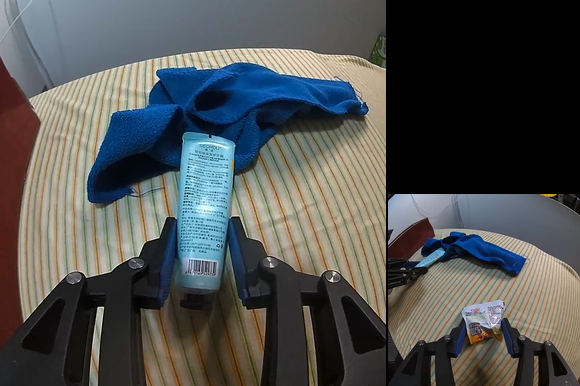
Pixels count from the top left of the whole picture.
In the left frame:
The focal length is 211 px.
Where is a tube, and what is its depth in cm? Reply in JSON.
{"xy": [204, 212], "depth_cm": 11.4}
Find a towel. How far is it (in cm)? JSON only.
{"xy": [207, 113], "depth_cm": 14.6}
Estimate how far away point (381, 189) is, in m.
0.14
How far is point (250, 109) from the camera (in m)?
0.14
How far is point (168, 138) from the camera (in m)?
0.13
